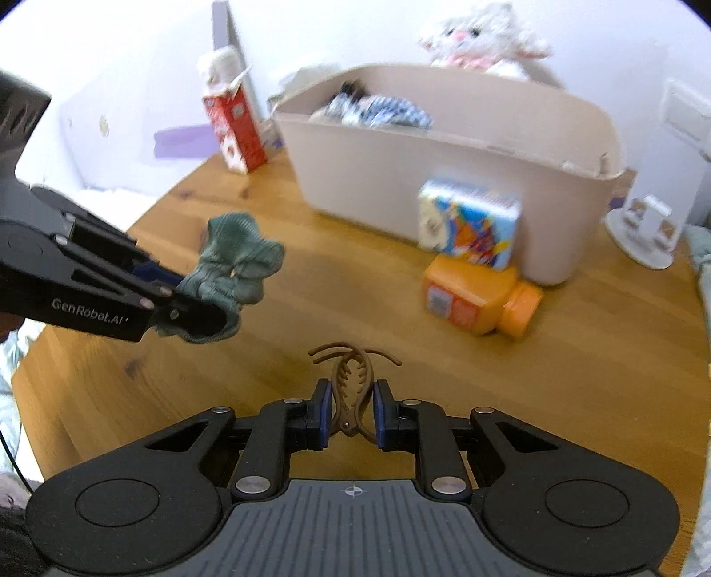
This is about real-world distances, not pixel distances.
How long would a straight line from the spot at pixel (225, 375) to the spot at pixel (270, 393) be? Around 1.7 in.
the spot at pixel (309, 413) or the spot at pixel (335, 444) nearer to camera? The spot at pixel (309, 413) is nearer.
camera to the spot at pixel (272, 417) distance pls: I'd estimate 3.4 in.
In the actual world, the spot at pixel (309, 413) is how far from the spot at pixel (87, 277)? Looks like 4.1 in.
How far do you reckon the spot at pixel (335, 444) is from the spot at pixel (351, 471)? About 0.8 in.
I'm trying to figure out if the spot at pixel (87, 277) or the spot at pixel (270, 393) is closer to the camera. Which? The spot at pixel (87, 277), I think.
